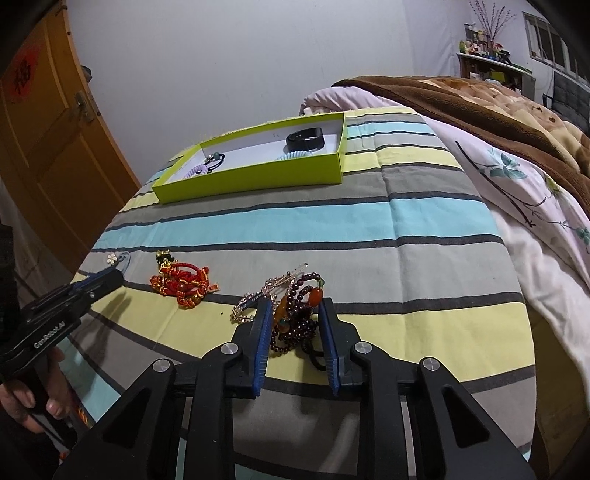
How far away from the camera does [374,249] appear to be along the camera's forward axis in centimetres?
15.7

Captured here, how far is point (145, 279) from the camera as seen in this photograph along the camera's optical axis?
0.204m

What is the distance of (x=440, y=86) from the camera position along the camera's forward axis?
0.497 meters

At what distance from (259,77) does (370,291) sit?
1.375 metres

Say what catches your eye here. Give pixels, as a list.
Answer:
- orange door (48, 148)
- dark bead bracelet (295, 325)

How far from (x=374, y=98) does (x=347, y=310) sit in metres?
0.571

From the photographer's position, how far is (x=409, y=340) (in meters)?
0.108

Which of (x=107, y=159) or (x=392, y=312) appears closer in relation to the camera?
(x=392, y=312)

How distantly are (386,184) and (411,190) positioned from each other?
0.025 m

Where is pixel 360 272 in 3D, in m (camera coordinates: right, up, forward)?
(0.045, -0.016, 0.149)

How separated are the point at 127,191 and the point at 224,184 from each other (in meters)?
1.021

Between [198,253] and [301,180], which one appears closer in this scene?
[198,253]

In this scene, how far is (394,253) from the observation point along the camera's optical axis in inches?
5.91

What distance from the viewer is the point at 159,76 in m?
0.823

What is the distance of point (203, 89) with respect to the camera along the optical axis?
3.210 ft

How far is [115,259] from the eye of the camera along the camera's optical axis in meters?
0.240

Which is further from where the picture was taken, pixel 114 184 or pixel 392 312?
pixel 114 184

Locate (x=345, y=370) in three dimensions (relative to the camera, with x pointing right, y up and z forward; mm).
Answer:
(18, -43, 69)
